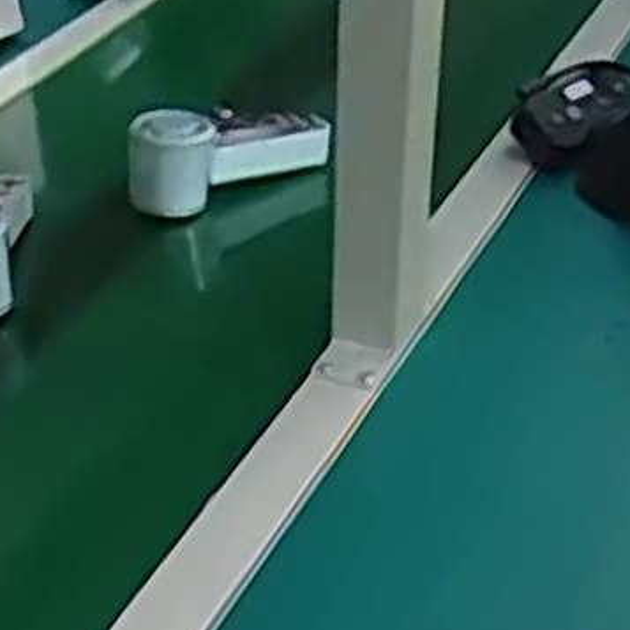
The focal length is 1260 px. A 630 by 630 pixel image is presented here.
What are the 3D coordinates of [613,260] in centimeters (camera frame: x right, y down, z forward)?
(18.5, -3.2, 84.0)

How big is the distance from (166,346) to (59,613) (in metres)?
0.323

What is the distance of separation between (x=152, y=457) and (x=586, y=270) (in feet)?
1.353

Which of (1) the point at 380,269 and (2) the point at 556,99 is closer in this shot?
(1) the point at 380,269

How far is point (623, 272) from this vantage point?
0.833 meters

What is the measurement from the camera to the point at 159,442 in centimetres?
104.7

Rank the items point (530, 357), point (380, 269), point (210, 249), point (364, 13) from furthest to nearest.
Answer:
point (210, 249), point (530, 357), point (380, 269), point (364, 13)

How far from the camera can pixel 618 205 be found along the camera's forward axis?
0.889 metres

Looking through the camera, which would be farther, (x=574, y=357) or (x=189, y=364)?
(x=189, y=364)

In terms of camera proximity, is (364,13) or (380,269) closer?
(364,13)

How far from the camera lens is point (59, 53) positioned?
1.167 meters

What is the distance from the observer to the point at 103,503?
1094mm

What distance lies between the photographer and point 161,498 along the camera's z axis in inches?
42.47

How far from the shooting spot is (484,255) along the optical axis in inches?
30.90

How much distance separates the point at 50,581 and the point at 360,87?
25.35 inches

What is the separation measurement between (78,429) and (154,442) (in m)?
0.068

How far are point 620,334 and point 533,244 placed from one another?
0.076 metres

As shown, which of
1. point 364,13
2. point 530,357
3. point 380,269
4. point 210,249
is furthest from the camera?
point 210,249

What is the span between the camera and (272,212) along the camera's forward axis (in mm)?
922

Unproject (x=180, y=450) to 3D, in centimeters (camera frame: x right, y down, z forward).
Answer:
(-11.1, 11.3, 104.5)

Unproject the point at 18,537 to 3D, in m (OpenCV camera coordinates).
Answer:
(-0.269, 0.201, 1.112)

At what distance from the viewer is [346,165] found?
27.35 inches

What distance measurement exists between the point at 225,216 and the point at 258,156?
57mm
